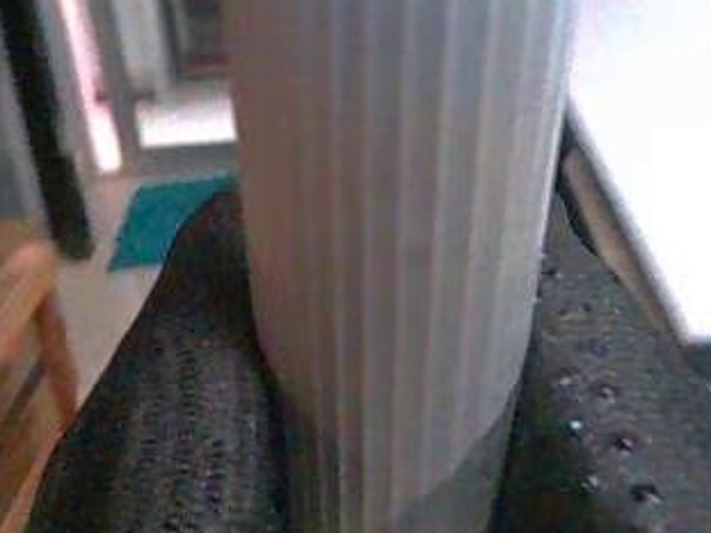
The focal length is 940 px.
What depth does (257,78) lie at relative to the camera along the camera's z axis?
0.186 ft

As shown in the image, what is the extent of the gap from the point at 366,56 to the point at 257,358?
0.090ft

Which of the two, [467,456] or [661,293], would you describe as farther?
[661,293]

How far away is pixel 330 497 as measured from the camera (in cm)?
7.4

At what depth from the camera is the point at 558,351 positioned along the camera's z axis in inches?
2.71

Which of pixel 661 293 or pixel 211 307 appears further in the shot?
pixel 661 293

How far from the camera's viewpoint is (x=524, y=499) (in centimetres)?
7.1

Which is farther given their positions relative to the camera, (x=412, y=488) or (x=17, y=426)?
(x=17, y=426)

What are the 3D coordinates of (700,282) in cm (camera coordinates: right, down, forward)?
(10.8, 0.4, 30.1)

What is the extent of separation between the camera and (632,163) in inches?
14.75

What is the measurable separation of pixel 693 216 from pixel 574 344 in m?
0.288

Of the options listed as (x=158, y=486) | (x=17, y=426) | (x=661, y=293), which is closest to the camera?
(x=158, y=486)

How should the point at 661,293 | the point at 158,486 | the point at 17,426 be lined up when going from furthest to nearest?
the point at 17,426 → the point at 661,293 → the point at 158,486

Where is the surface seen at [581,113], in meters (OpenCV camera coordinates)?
(0.101, -0.070, 0.419)

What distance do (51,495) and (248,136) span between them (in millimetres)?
27

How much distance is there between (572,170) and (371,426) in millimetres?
336

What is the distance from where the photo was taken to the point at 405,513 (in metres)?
0.074

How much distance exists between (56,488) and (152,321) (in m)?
0.015

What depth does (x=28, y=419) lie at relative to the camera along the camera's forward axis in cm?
96.7

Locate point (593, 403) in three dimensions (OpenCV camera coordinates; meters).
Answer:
(0.016, 0.009, 0.065)

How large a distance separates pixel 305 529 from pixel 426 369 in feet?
0.076

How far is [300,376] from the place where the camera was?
0.221 ft

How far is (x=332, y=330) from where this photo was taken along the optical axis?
0.063 m
